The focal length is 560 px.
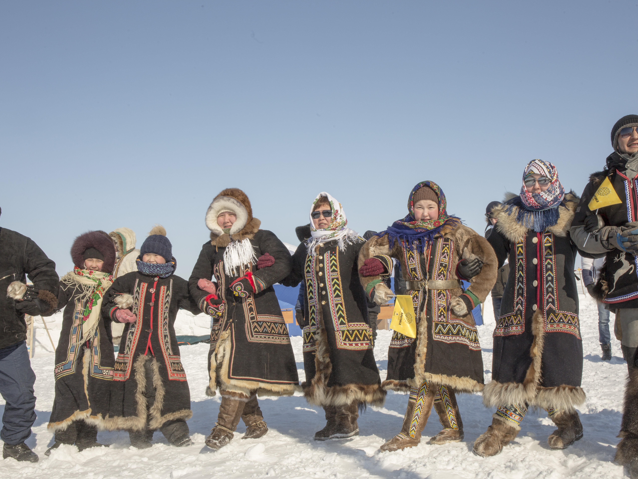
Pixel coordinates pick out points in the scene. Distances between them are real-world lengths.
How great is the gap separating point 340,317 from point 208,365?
1117 mm

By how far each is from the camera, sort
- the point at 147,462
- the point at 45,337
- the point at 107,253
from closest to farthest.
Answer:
the point at 147,462
the point at 107,253
the point at 45,337

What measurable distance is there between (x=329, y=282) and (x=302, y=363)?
4636 millimetres

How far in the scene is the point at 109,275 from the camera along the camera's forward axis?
491 cm

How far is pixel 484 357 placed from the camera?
837cm

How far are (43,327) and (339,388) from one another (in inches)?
442

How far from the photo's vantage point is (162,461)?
3992 millimetres

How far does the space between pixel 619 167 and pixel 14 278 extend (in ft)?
15.1

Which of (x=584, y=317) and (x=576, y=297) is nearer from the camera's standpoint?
(x=576, y=297)

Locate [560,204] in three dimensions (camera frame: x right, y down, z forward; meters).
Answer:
(1.69, -0.25, 3.87)

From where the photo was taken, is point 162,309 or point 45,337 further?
point 45,337

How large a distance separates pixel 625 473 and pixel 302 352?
15.4ft

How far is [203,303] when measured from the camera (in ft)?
14.9

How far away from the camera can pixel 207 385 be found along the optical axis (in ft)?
20.7

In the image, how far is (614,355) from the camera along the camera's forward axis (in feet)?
26.0

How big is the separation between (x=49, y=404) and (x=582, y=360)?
5.77 meters

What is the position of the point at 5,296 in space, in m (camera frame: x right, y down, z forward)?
(-2.49, 0.45, 4.47)

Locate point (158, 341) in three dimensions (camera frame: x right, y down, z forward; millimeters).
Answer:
(-1316, 833, 4593)

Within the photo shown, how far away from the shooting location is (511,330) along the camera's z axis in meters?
3.78

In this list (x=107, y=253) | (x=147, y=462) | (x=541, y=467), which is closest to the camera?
(x=541, y=467)

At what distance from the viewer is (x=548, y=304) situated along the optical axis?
3.68 meters

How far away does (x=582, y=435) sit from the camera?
3816 millimetres

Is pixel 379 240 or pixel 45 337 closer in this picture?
pixel 379 240
